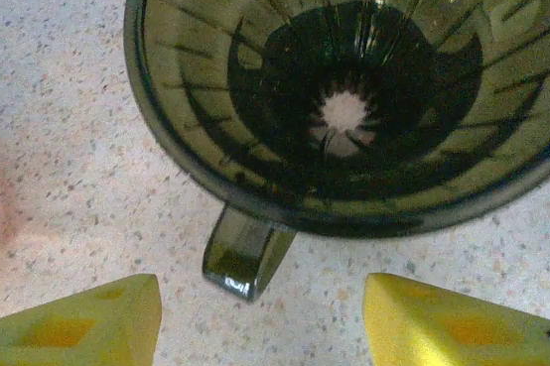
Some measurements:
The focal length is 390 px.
Exercise: find the lateral displacement from the fingertips to the handle at [246, 247]. (in millimeters) Just the number. Positive means left.
3

In the wrist-mounted camera's frame, is an up or a down shift needed to point at the handle at [246, 247]?
up

